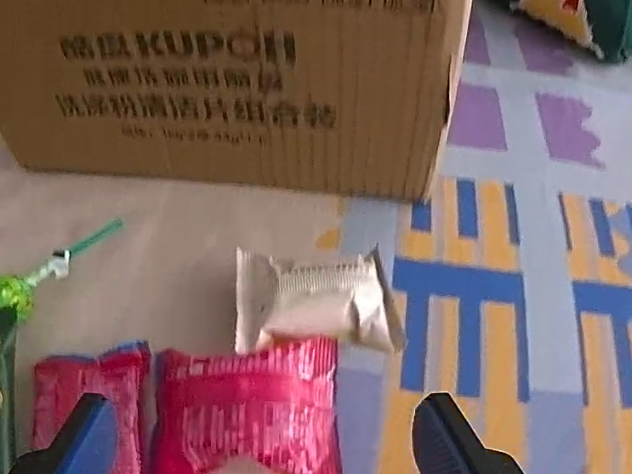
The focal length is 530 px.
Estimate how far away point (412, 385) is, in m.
0.196
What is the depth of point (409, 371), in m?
0.199
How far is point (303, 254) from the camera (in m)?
0.236
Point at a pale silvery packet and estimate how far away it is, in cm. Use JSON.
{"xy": [288, 299], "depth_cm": 19.1}
